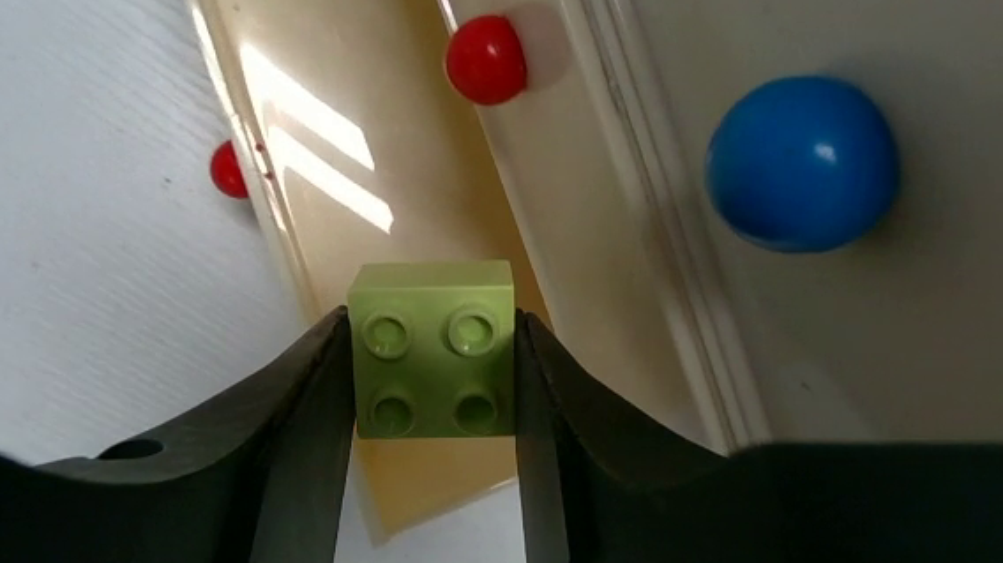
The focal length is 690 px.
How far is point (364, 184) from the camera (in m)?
0.26
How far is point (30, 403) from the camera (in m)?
0.24
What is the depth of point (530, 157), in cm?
15.9
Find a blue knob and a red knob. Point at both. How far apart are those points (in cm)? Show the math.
Blue knob: pixel (802, 161), depth ≈ 6.9 cm
Red knob: pixel (488, 71), depth ≈ 14.5 cm
Offset in the image plane ≈ 4.1 cm
Depth offset = 14.5 − 6.9 = 7.6 cm
Distance = √(offset in the image plane² + depth offset²) = √(4.1² + 7.6²) = 8.6 cm
